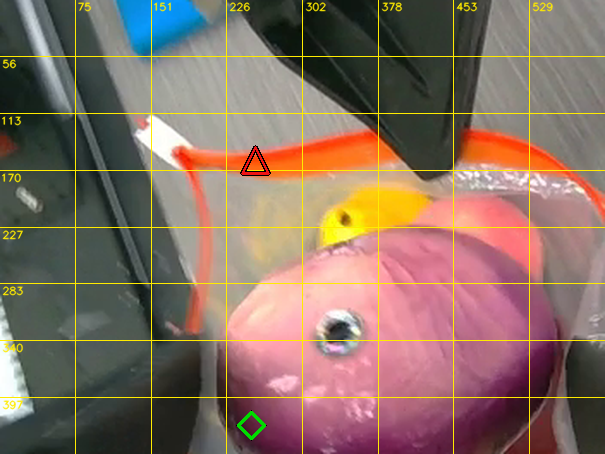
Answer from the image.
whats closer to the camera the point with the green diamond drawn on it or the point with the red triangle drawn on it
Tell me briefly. Going with the point with the green diamond drawn on it.
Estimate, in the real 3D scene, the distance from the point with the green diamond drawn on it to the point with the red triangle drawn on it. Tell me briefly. I get 10.9 centimetres.
